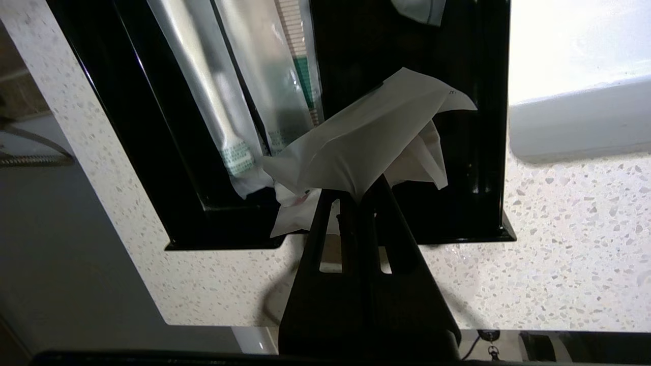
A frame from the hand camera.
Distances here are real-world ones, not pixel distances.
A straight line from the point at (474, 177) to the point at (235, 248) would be 152 millimetres long.
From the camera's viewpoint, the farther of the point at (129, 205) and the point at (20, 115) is the point at (20, 115).
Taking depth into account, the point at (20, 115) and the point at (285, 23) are 612 millimetres apart.
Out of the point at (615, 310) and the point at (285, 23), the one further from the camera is the point at (615, 310).
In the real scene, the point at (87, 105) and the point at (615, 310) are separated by 392 millimetres, point to point.
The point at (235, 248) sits 210 millimetres from the camera.
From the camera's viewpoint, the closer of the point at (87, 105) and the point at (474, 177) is the point at (474, 177).
